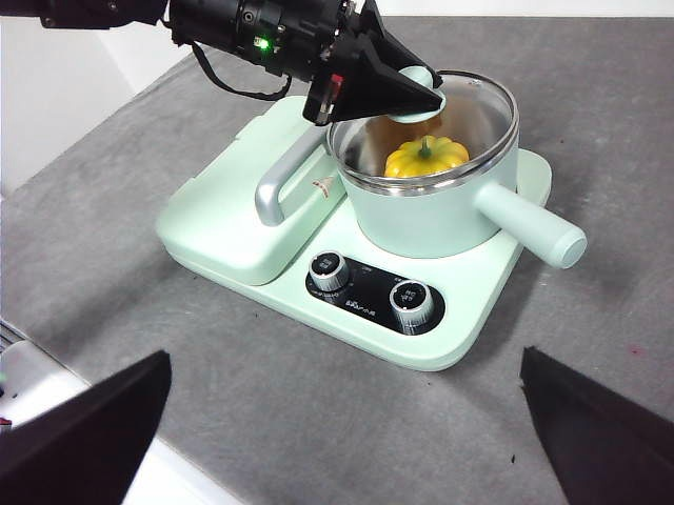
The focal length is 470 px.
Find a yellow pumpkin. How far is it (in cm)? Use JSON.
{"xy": [429, 155], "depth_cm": 43.0}
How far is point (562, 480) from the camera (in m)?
0.104
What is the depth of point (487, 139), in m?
0.416
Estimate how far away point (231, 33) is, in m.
0.335
